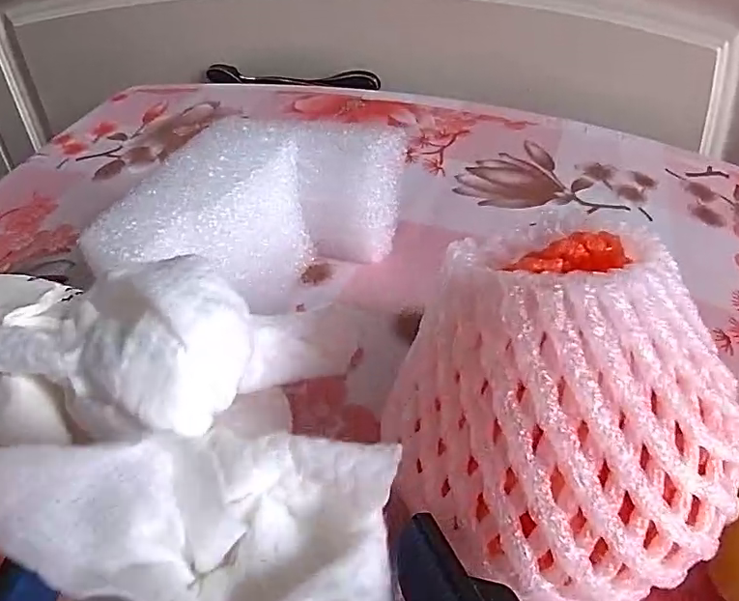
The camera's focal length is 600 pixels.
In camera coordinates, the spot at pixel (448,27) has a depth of 327 millimetres.
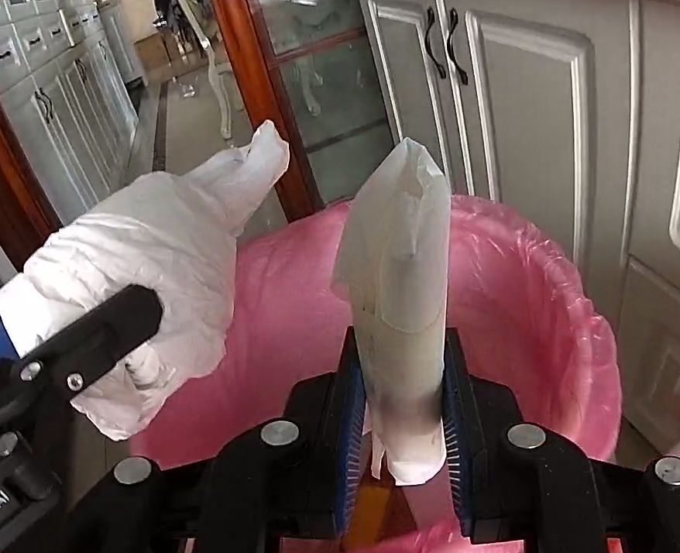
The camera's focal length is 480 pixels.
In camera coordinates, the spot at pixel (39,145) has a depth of 1319 millimetres.
